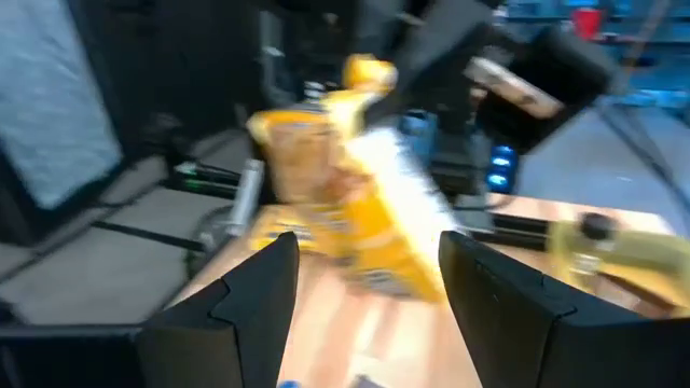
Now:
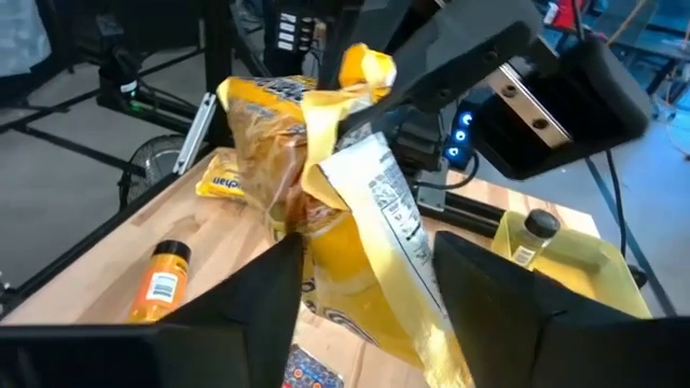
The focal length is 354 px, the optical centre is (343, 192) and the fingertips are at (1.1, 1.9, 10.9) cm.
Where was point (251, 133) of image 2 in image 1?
[289, 141]
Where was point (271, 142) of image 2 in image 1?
[308, 145]
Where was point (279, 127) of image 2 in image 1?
[312, 130]
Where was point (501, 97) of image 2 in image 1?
[488, 86]
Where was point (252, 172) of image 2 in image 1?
[295, 175]
